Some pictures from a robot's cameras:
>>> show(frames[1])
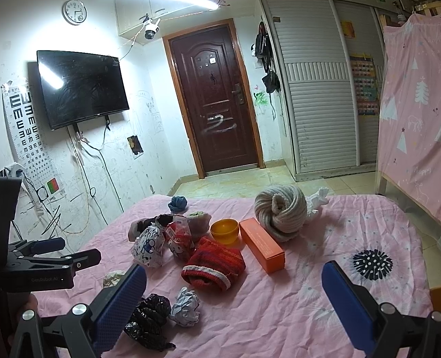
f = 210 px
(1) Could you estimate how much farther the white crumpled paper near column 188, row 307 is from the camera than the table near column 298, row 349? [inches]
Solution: The gap is 2.0 inches.
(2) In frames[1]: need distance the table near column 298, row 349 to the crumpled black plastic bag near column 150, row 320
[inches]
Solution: ~5.5 inches
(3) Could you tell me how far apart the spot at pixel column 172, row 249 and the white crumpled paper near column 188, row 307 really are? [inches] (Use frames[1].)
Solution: ~4.3 inches
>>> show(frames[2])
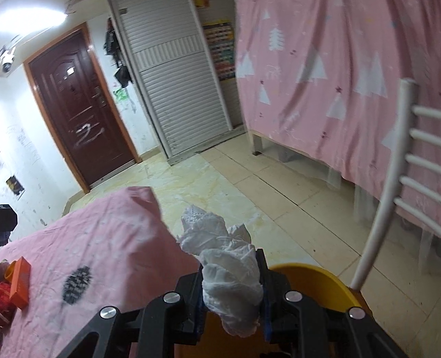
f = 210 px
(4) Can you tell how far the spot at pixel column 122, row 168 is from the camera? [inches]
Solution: The depth is 99.6 inches.
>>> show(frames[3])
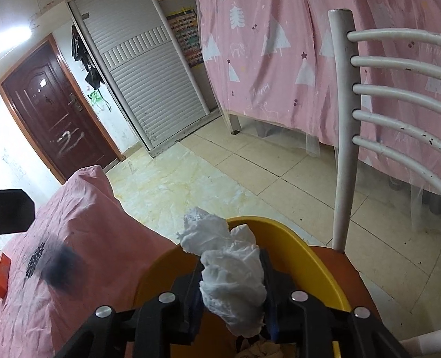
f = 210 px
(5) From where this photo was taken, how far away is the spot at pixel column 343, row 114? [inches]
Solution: Close to 9.3 inches.
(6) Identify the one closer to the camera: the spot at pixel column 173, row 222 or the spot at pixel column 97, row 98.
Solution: The spot at pixel column 173, row 222 is closest.
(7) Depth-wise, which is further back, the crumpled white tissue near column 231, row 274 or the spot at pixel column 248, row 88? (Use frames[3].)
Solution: The spot at pixel column 248, row 88, it's more distant.
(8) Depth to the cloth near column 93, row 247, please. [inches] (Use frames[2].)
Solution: Looks like 8.2 inches.
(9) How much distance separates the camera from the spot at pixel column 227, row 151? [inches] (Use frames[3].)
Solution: I'd estimate 66.0 inches.
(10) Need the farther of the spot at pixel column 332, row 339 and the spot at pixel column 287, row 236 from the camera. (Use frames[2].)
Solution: The spot at pixel column 287, row 236, it's more distant.
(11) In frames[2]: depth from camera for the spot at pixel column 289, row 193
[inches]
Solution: The camera is 52.1 inches from the spot at pixel column 289, row 193.
